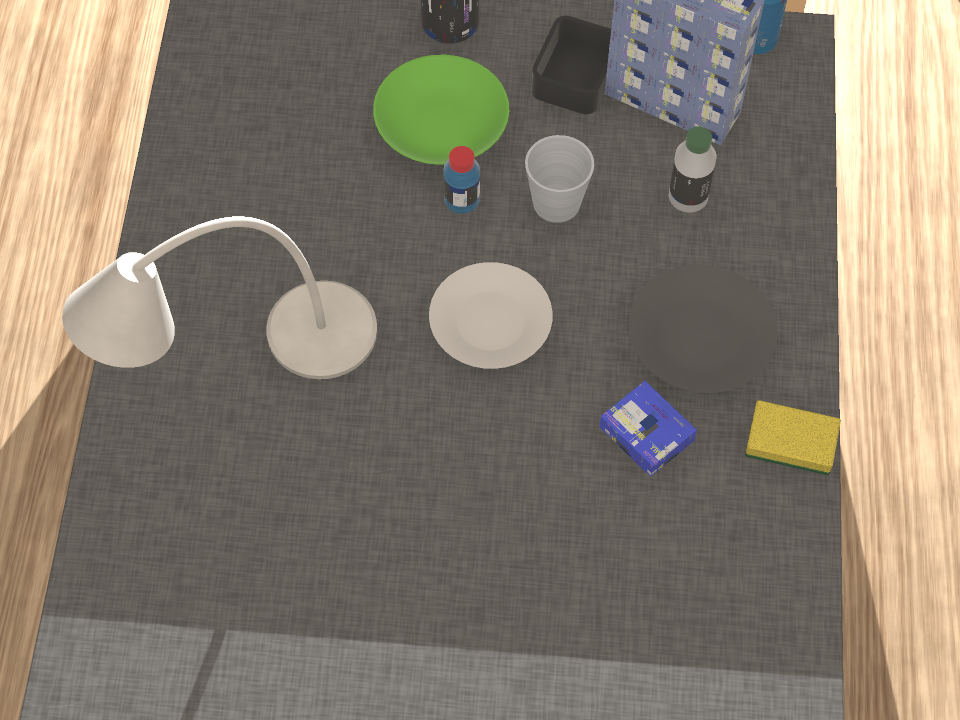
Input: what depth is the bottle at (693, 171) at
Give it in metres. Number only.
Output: 2.21
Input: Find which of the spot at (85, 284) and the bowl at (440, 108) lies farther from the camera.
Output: bowl at (440, 108)
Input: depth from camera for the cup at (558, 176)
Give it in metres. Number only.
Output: 2.28
